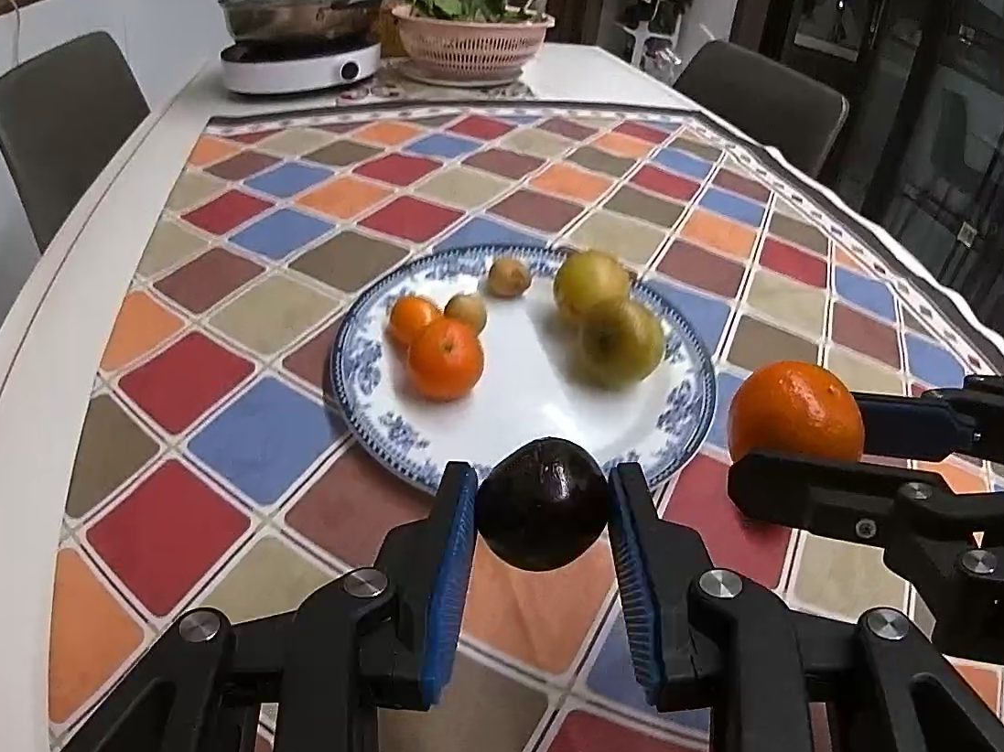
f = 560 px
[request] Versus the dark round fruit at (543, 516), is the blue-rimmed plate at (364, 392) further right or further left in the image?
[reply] left
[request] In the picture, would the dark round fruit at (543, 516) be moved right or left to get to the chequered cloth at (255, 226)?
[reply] left
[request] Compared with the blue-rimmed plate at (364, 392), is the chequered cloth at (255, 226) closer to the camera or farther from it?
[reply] farther
